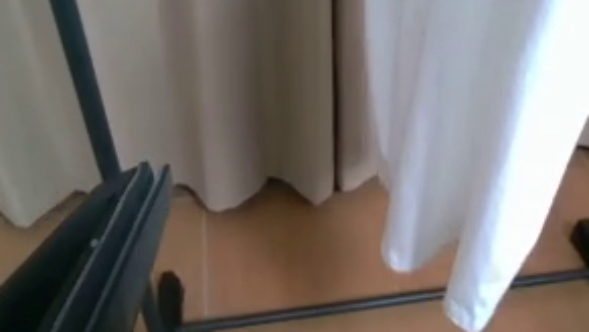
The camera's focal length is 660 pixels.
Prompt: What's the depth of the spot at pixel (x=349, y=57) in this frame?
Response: about 108.1 cm

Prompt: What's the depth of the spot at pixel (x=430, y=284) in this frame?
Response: about 111.4 cm

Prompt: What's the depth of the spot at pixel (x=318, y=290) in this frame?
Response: about 112.3 cm

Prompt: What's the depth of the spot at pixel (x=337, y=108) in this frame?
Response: about 114.0 cm

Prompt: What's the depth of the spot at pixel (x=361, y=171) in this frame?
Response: about 125.6 cm

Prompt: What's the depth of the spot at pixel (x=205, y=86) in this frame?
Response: about 110.1 cm

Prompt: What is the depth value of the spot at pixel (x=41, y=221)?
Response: about 130.6 cm

